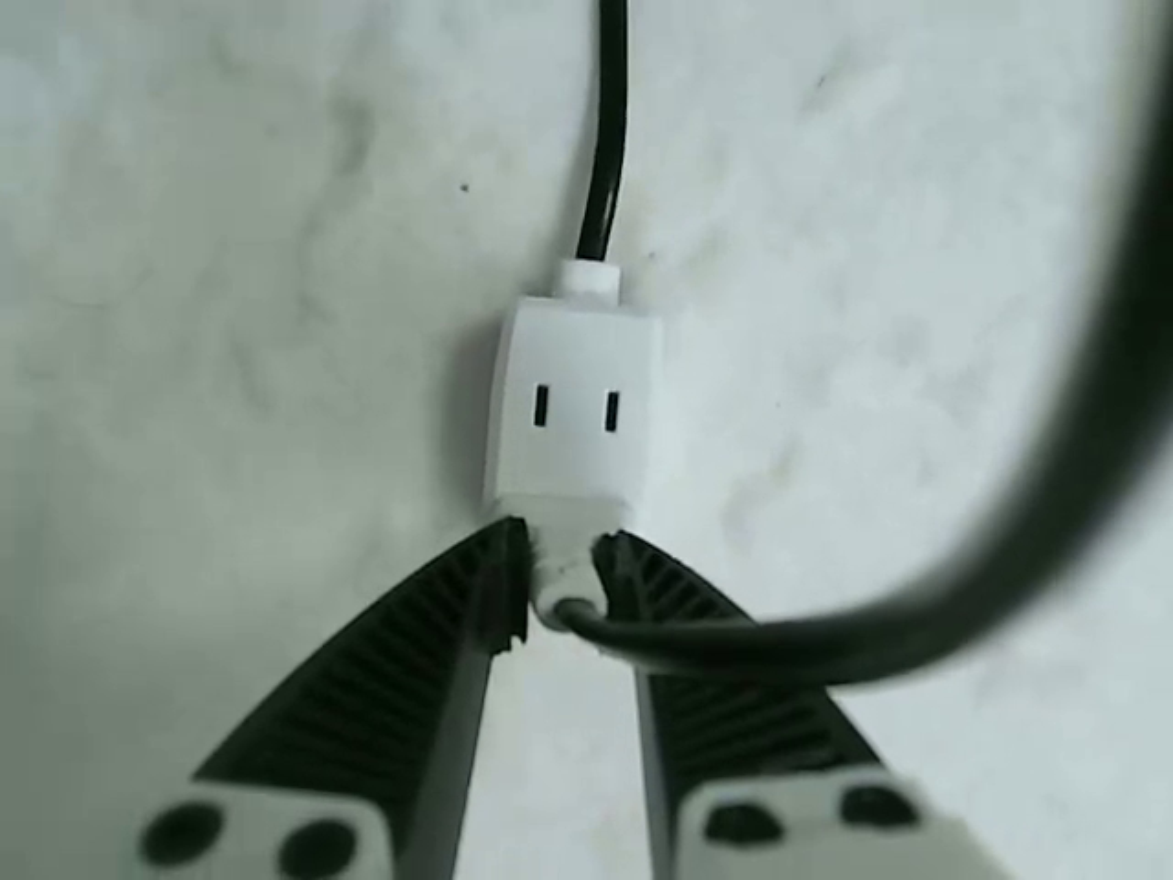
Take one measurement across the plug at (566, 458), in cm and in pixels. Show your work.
Actual span: about 5.9 cm
Edges: (550, 625), (587, 260)
Span in the image = sqrt((587 - 550)^2 + (625 - 260)^2) = 367 px
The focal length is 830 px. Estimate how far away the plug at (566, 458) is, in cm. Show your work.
Distance = focal length * actual span / span in the image = 830 * 5.9 / 367 = 13.3 cm
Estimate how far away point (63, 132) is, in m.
0.145
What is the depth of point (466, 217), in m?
0.141
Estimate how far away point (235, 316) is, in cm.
14.9
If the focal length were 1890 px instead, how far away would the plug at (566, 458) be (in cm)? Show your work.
Distance = focal length * actual span / span in the image = 1890 * 5.9 / 367 = 30.4 cm
